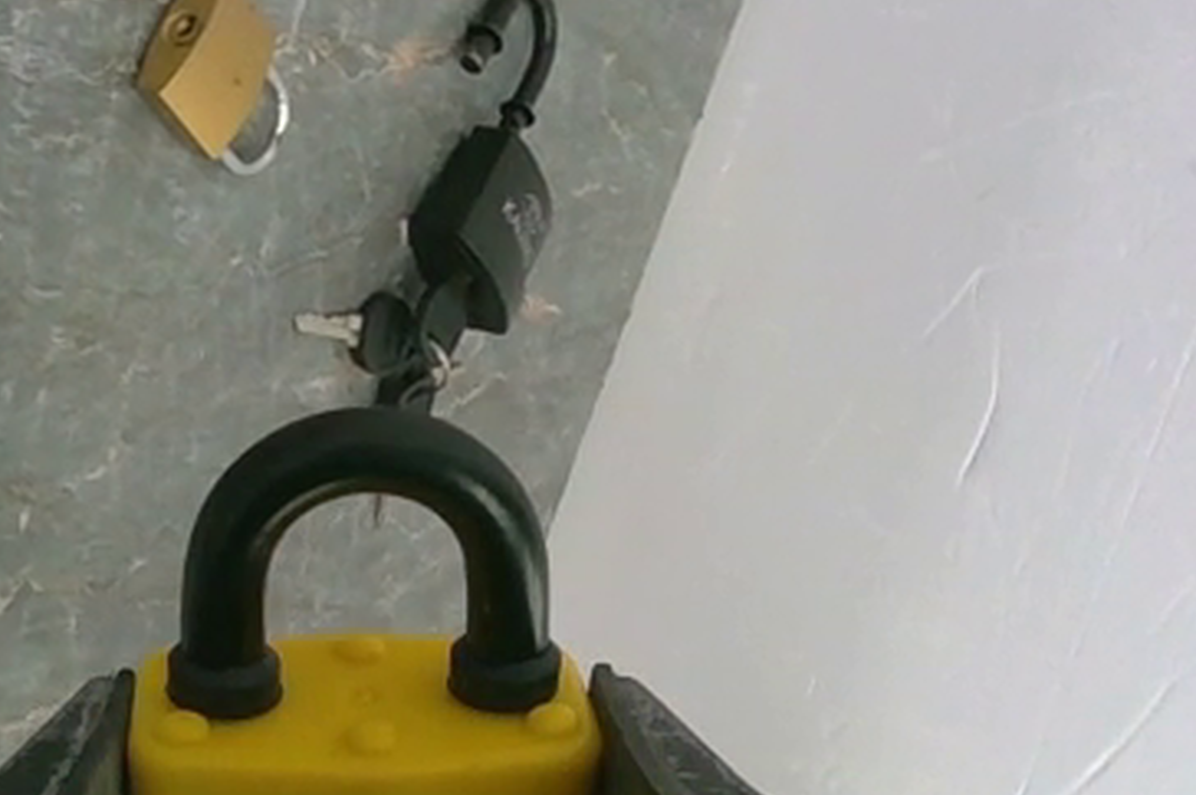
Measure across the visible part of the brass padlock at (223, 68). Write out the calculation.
True size ≈ 3.7 cm
Endpoints: (189, 138), (255, 6)
Size in pixels = √((255 − 189)² + (138 − 6)²) = 148 px
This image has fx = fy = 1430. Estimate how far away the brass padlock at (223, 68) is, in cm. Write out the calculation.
Depth = focal length × true size / size in pixels = 1430 × 3.7 / 148 = 35.8 cm
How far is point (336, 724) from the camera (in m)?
0.133
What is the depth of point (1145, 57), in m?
0.641
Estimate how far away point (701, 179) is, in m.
0.714
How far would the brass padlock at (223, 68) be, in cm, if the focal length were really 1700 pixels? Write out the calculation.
Depth = focal length × true size / size in pixels = 1700 × 3.7 / 148 = 42.5 cm
